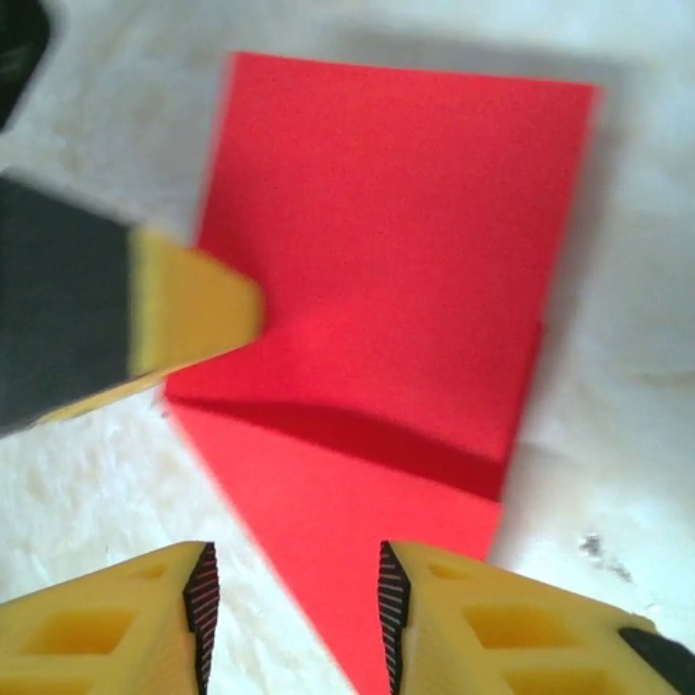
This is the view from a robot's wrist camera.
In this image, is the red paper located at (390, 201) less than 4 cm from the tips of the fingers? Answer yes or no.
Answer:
No
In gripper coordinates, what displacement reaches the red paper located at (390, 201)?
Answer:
Right: 2.5 cm; up: 4.3 cm; forward: 8.4 cm
